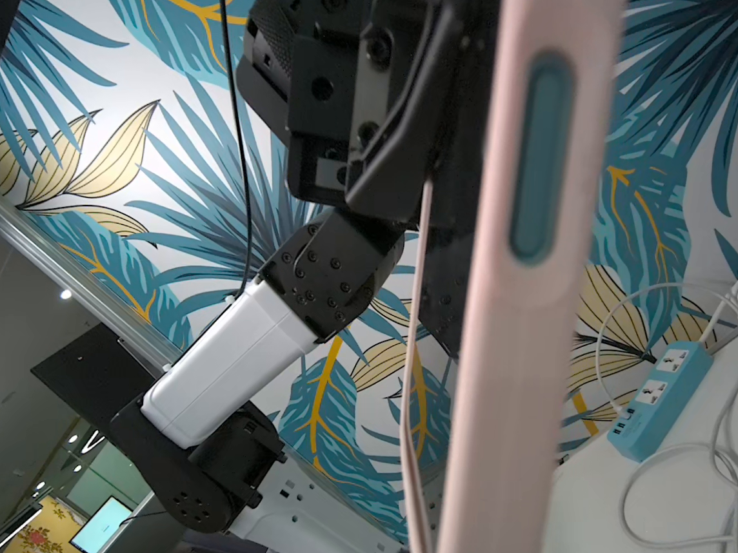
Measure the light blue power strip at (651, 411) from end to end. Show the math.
Actual size ≈ 16.5 cm
Opposite edges: (624, 455), (695, 342)
Size in the image = √((695 − 624)² + (455 − 342)²) = 133 px
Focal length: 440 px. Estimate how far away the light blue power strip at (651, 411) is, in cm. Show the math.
Depth = focal length × actual size / size in the image = 440 × 16.5 / 133 = 54.6 cm
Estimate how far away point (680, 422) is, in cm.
53.0
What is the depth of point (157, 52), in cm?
56.5
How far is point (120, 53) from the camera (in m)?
0.57
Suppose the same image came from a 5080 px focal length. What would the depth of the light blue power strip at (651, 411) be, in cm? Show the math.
Depth = focal length × actual size / size in the image = 5080 × 16.5 / 133 = 630.2 cm
